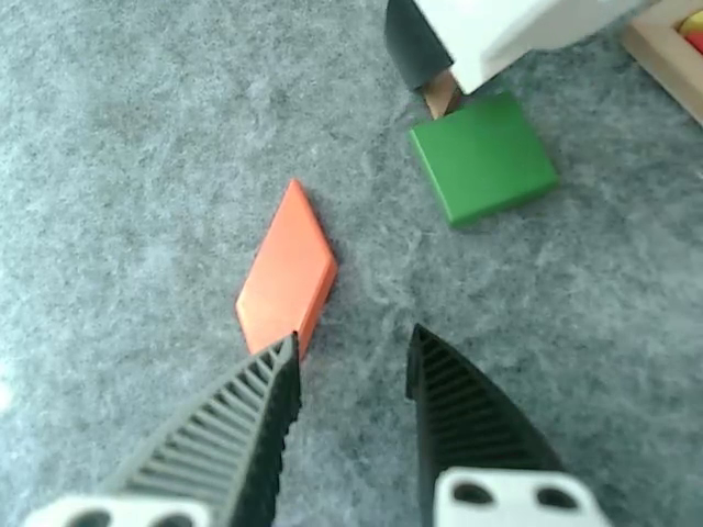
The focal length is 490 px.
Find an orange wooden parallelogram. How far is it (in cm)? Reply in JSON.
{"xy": [287, 276], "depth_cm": 14.5}
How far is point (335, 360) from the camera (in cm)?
14.4
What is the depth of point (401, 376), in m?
0.140
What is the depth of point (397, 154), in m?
0.157
